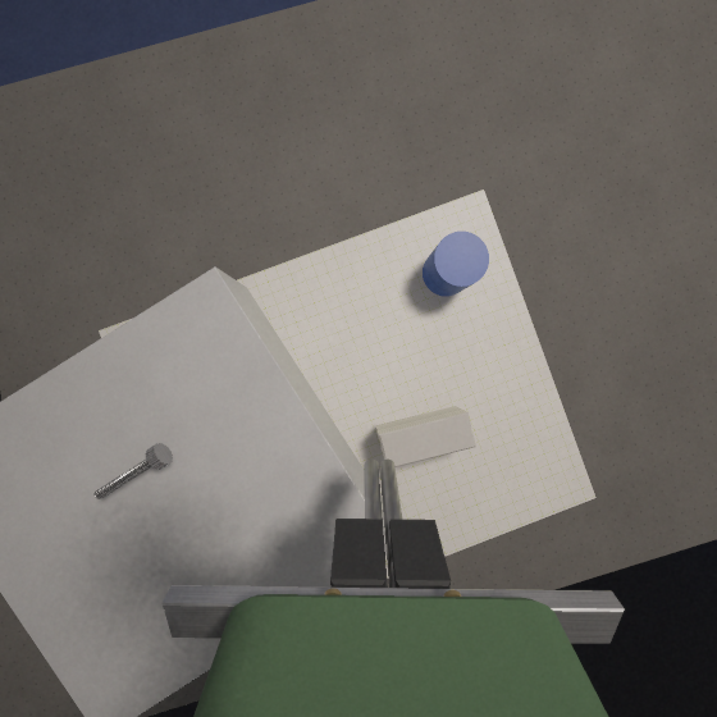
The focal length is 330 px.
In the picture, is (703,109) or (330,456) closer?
(330,456)

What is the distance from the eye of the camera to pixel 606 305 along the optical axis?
0.28 meters

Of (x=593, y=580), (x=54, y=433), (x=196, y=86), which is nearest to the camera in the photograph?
(x=54, y=433)

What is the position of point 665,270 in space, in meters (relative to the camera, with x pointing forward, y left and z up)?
(0.275, -0.255, 0.073)

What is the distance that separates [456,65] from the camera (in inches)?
10.63

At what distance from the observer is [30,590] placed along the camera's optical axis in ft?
0.66

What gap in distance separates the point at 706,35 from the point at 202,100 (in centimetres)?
41.8

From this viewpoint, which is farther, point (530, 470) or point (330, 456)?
point (530, 470)

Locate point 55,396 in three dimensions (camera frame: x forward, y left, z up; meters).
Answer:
(0.201, 0.184, -0.023)

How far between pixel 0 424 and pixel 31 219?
0.17 m

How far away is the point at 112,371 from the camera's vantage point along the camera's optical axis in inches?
7.93

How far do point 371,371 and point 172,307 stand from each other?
0.485 ft

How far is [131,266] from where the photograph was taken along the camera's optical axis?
0.27m

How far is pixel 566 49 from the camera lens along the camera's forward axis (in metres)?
0.27

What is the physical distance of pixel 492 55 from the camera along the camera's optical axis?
0.27 meters

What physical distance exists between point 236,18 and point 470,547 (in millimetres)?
1505

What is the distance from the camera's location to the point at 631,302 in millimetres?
275

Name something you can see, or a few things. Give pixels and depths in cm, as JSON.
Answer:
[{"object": "box", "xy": [177, 519], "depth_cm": 20.3}, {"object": "block", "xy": [425, 435], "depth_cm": 23.8}, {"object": "cylinder", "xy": [456, 264], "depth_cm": 23.1}, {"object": "bolt", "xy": [154, 459], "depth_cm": 18.9}]
